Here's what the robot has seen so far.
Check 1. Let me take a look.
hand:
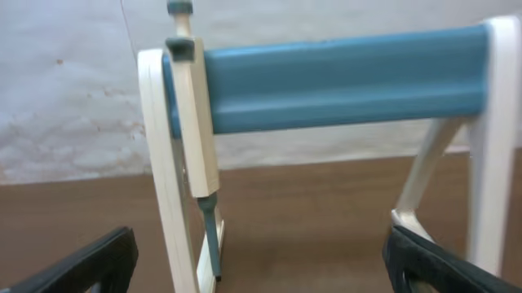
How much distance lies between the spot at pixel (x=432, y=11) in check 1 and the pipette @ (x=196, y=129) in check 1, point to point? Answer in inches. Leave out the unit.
19.9
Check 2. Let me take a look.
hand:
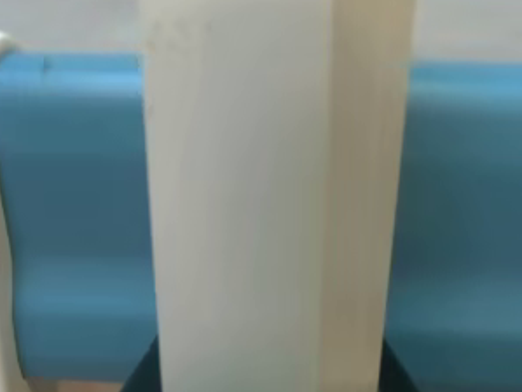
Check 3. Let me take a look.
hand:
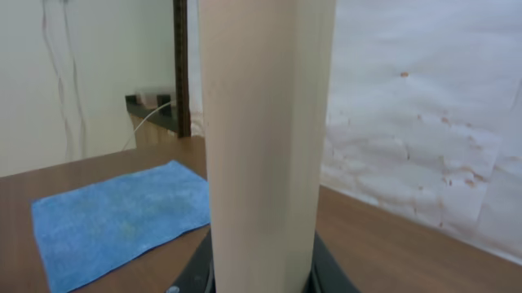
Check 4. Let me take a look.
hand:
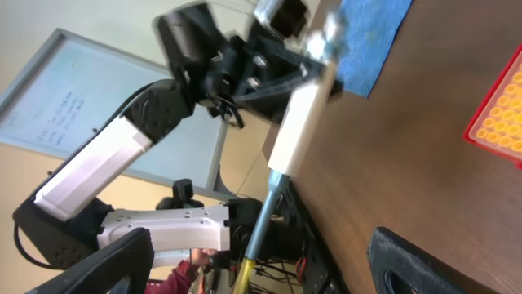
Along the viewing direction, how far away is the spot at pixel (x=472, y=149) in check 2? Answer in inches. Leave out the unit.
3.7
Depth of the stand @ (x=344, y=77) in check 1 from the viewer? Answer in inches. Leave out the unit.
8.5
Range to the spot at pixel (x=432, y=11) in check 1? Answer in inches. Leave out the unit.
18.7
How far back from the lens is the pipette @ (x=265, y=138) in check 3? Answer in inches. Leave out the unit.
2.2
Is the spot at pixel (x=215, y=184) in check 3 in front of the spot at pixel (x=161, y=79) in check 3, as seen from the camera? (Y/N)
Y
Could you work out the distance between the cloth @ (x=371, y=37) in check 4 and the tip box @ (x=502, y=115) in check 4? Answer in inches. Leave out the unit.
14.3
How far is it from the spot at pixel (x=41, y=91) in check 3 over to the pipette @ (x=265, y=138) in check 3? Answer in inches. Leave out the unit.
65.3
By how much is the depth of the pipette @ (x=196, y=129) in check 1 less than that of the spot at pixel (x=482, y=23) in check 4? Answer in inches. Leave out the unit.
3.7
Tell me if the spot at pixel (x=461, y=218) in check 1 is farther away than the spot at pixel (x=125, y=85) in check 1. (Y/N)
N
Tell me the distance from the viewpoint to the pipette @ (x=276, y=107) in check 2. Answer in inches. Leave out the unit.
2.3
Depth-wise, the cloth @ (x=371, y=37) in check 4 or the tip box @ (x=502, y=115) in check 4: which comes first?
tip box
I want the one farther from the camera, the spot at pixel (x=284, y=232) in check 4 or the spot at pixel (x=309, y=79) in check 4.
spot at pixel (x=284, y=232) in check 4
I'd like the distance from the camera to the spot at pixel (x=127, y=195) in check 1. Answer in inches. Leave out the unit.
20.8
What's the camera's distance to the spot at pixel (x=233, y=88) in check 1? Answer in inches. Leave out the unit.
8.9
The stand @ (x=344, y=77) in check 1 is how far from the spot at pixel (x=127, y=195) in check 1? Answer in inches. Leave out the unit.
18.9
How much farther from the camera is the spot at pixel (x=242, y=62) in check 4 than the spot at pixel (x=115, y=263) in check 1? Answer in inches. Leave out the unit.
7.1
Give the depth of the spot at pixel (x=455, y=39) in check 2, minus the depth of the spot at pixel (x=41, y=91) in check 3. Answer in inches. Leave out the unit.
-36.0
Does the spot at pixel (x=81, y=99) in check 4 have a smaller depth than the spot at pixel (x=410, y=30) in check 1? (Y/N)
N
